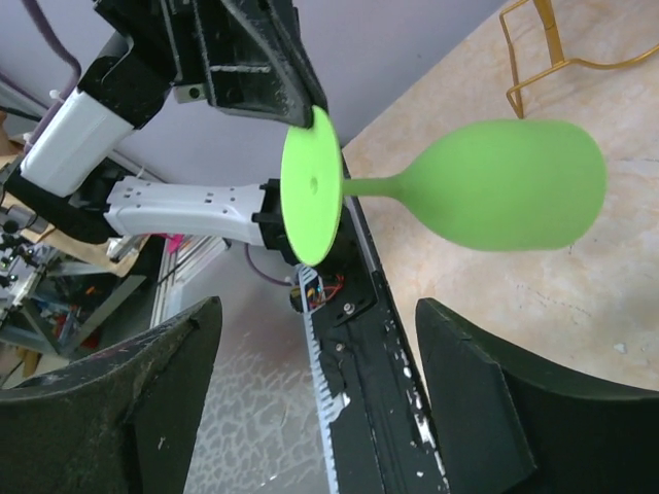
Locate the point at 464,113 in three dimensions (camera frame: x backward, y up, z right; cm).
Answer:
(-54.4, 18.5, 18.4)

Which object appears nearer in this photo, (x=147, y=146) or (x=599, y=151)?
(x=599, y=151)

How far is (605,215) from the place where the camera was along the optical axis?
0.353 m

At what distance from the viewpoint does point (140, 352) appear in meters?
0.091

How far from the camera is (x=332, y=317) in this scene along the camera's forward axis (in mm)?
521

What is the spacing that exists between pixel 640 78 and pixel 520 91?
0.126 meters

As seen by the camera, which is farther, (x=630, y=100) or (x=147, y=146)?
(x=147, y=146)

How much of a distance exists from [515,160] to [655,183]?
0.223 m

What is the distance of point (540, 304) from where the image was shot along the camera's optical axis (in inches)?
14.08

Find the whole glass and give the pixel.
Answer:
(515, 185)

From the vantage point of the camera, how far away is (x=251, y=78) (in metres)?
0.208

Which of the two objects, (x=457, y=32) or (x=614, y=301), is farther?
(x=457, y=32)

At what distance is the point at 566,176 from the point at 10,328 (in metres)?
3.950

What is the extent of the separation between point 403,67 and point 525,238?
0.574 metres

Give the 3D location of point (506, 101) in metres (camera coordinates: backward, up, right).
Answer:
(-0.502, 0.187, 0.222)

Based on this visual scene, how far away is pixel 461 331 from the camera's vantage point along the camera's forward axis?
108 millimetres

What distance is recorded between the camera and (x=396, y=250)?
512mm

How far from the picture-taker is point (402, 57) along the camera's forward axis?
2.264 feet
